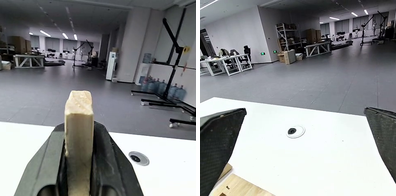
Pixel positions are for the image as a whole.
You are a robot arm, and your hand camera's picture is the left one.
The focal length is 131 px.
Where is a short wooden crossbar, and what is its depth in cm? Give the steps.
Position in the image: (78, 130)
Edges: (65, 149), (92, 149)
Apparent span = 92 - 65 = 27 px
Real span: about 1.3 cm
Depth = focal length * real span / apparent span = 131 * 1.3 / 27 = 6.3 cm
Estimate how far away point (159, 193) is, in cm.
29.8
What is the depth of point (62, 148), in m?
0.067
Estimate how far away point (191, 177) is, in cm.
34.8
